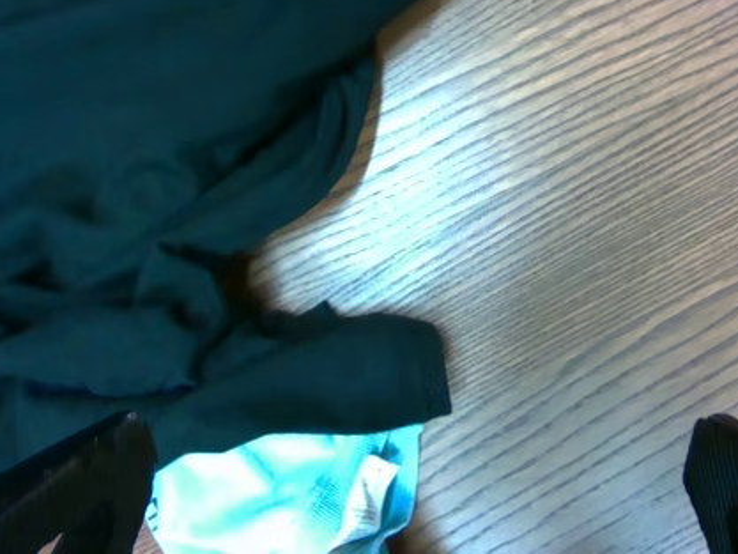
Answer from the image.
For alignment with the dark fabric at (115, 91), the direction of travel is left.
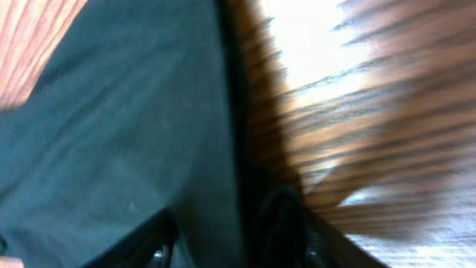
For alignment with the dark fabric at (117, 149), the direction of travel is left.
